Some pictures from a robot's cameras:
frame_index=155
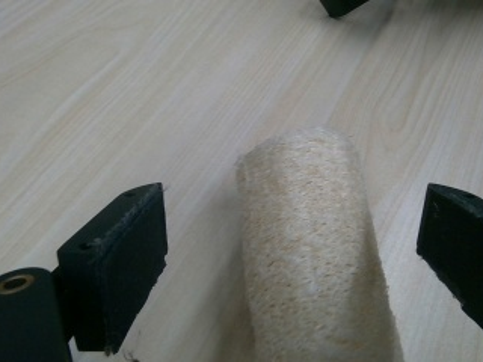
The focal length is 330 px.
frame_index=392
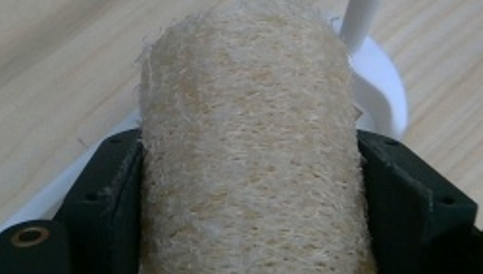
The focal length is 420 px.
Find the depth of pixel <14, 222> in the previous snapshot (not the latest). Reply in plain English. Looks like 14.7 cm.
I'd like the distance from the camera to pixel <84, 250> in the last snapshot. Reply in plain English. Maybe 6.7 cm.
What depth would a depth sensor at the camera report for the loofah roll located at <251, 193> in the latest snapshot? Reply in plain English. I'd estimate 6.4 cm.
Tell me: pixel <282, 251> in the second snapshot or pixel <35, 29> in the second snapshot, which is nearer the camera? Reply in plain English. Should be pixel <282, 251> in the second snapshot.
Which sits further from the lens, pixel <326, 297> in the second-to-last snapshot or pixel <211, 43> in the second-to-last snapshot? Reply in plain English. That's pixel <211, 43> in the second-to-last snapshot.
